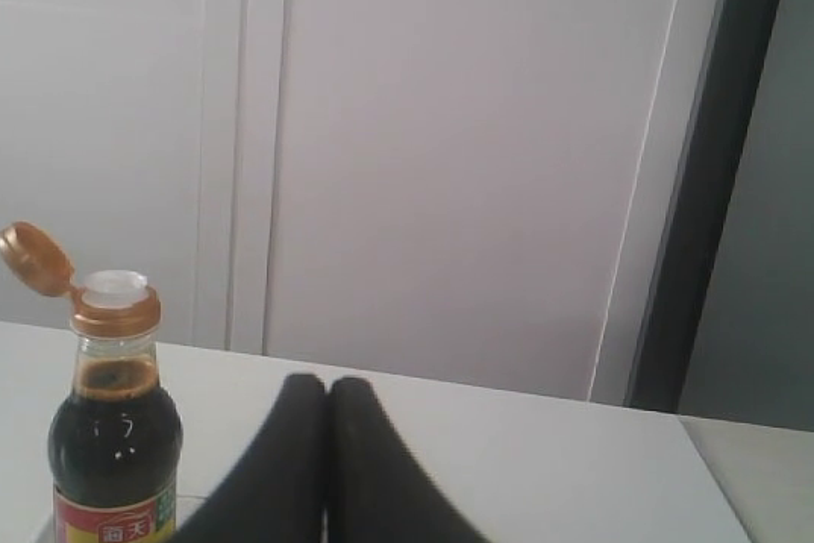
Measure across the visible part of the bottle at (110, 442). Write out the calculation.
Physical size ≈ 6.5 cm
Edges: (47, 442), (182, 442)
Size in pixels = 182 - 47 = 135 px
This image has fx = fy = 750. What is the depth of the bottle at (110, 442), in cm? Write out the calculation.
Depth = focal length × physical size / size in pixels = 750 × 6.5 / 135 = 36.1 cm
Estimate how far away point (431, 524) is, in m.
0.077
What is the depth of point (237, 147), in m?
1.231
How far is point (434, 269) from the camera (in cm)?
123.8
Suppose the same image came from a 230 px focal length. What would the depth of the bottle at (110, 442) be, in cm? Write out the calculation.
Depth = focal length × physical size / size in pixels = 230 × 6.5 / 135 = 11.1 cm
